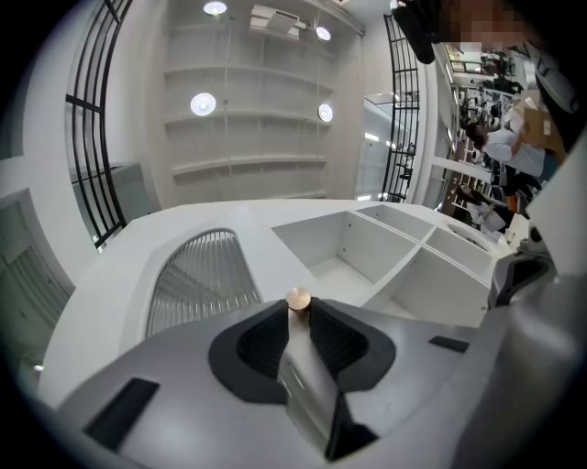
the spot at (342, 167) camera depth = 511.9 cm
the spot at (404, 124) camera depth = 374.2 cm
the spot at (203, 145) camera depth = 302.4 cm
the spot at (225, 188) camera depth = 389.6 cm
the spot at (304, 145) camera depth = 454.3 cm
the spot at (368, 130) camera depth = 462.9 cm
